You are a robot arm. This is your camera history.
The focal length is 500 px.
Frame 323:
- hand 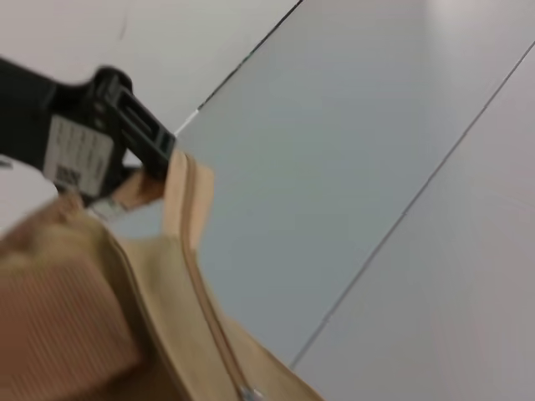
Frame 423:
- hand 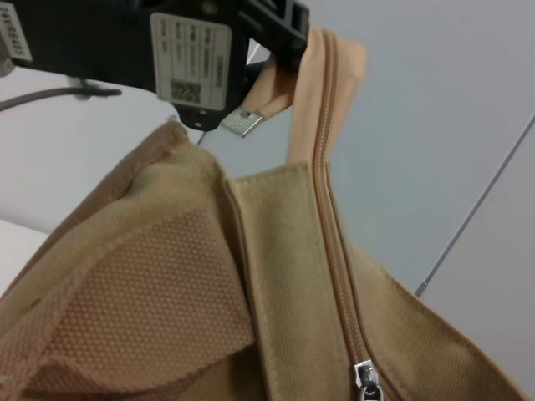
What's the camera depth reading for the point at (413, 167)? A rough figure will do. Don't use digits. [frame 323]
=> Twenty-four inches
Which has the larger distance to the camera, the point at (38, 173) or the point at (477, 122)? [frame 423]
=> The point at (38, 173)
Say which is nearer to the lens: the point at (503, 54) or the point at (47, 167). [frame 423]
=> The point at (503, 54)
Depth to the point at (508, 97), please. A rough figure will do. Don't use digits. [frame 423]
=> Nineteen inches
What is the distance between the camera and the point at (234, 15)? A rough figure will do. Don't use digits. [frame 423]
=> Nine inches
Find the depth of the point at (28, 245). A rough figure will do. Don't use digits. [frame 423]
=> Twenty-five inches
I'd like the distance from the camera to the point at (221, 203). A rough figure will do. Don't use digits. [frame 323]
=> Twenty-eight inches
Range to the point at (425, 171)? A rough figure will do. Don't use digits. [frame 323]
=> Twenty-four inches
